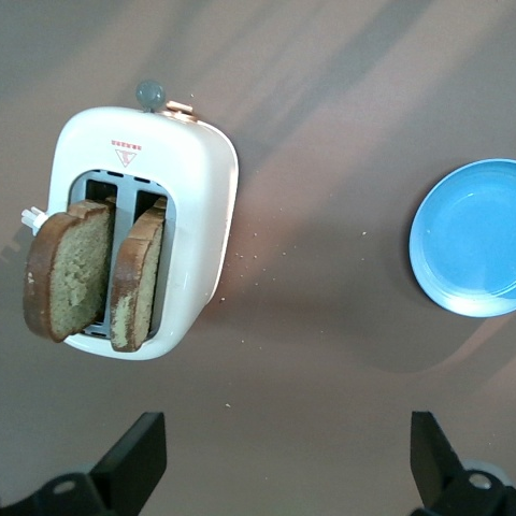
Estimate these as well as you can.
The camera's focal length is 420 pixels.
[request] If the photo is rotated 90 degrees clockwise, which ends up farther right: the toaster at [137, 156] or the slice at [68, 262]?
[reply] The toaster.
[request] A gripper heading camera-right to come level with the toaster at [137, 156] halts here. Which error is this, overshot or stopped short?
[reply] Overshot.
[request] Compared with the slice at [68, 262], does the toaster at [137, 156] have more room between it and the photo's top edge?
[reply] No.
